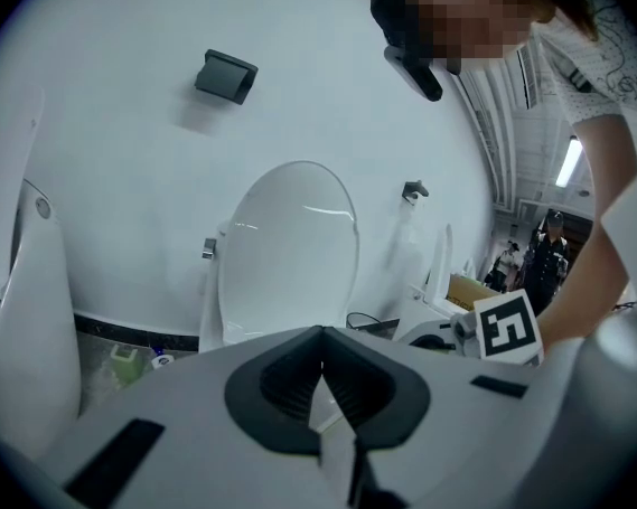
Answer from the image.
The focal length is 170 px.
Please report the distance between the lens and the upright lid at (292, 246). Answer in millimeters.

378 mm.

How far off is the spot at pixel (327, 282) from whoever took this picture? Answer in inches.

17.4 in.

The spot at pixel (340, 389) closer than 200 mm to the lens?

Yes.

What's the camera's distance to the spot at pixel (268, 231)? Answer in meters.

0.341 m.

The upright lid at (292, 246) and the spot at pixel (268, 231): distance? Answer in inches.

2.7 in.

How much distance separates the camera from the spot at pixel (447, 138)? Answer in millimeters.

1070 mm.

